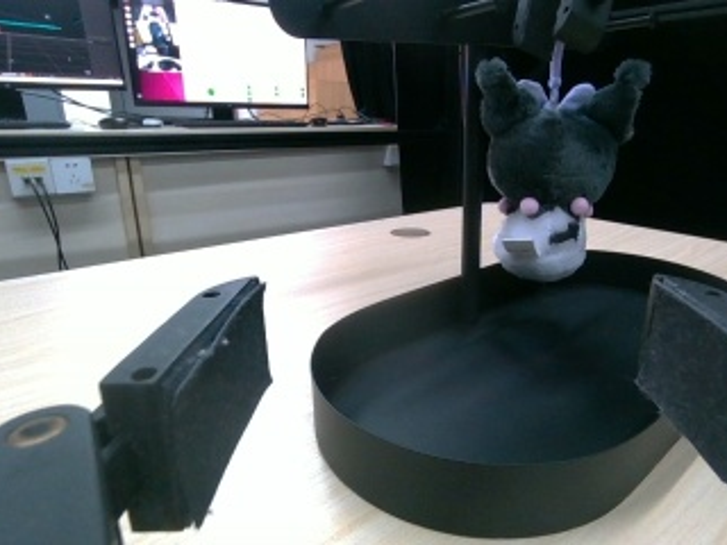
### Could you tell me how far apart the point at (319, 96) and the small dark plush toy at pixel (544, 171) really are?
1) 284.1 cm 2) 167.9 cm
2

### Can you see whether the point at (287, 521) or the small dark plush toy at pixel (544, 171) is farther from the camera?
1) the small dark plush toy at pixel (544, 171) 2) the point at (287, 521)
1

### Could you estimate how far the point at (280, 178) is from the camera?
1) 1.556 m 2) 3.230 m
1

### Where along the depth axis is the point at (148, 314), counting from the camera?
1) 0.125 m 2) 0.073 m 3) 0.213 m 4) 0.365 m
4

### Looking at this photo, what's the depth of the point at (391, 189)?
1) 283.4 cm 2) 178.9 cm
2

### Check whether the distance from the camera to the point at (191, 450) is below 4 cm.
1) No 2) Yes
1

